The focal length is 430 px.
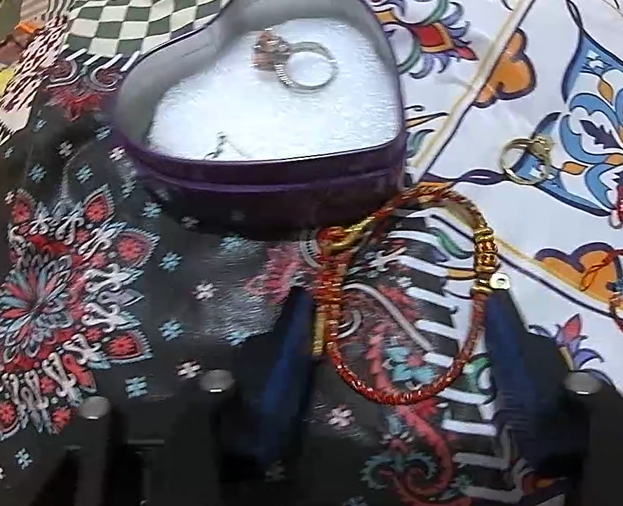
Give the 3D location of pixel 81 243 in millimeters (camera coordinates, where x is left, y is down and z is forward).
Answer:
(86, 0, 144)

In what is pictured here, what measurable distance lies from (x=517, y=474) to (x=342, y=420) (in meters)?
0.048

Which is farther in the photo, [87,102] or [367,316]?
[87,102]

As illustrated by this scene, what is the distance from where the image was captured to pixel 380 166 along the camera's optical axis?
11.6 cm

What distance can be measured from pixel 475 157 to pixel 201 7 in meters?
0.162

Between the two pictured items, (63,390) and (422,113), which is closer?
(63,390)

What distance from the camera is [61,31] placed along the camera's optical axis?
245mm

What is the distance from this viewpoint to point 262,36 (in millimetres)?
138

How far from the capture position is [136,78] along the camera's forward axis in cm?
13.7

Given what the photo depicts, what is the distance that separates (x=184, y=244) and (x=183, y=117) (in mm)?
43

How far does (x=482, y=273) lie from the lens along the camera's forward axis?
12.2 centimetres

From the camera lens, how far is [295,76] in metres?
0.140

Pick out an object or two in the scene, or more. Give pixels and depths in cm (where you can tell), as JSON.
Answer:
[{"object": "red-gold braided bracelet", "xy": [400, 293]}, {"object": "stone-set ring", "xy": [299, 63]}, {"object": "purple heart-shaped tin", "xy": [259, 175], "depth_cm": 11.6}]

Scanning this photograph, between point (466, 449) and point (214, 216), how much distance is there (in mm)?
102

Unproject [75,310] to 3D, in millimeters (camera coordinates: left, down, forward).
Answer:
(80, 21, 129)

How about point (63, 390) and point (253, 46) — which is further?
point (253, 46)

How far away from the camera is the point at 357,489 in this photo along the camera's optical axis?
9.6 cm

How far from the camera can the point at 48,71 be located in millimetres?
206
